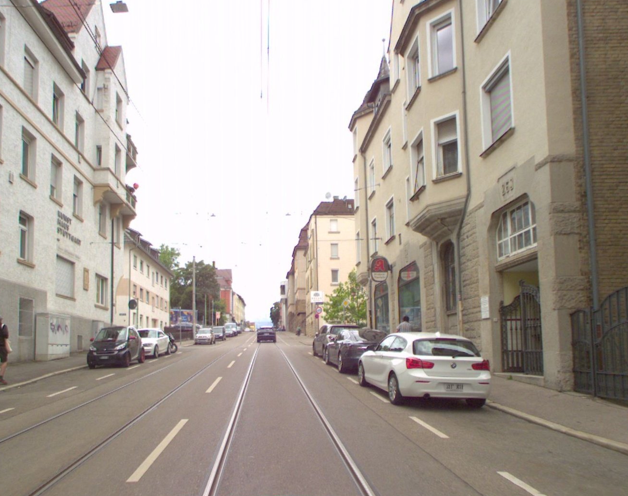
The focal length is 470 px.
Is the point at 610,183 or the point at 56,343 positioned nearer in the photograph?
the point at 610,183

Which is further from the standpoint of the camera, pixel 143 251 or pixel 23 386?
pixel 143 251

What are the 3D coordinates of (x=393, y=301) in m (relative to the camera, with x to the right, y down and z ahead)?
(3.56, 2.57, 22.33)

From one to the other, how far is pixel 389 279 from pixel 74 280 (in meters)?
15.0

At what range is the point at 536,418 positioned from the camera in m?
7.81

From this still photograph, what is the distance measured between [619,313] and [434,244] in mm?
7449

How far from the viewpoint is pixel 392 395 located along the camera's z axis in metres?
9.13

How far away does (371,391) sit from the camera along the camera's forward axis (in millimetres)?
10614

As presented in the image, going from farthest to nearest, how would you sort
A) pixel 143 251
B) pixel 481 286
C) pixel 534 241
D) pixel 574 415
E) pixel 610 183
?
pixel 143 251 > pixel 481 286 > pixel 534 241 > pixel 610 183 > pixel 574 415

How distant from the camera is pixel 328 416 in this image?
291 inches

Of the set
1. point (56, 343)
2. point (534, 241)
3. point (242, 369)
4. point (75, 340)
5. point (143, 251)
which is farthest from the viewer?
point (143, 251)

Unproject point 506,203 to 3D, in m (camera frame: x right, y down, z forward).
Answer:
(4.68, -0.99, 12.56)

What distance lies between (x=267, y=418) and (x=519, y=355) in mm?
8343

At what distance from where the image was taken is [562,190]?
10771 mm

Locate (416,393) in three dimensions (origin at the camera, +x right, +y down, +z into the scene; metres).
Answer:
(1.84, 2.65, 8.52)

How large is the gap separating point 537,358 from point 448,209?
551 cm

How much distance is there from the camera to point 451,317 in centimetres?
1629

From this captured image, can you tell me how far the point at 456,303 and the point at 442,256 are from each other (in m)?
2.17

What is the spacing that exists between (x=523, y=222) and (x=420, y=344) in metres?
4.78

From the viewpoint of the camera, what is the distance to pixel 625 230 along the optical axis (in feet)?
35.2

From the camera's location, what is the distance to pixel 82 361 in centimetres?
1744

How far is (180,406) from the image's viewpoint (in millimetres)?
8112

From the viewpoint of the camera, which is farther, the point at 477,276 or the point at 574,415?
the point at 477,276
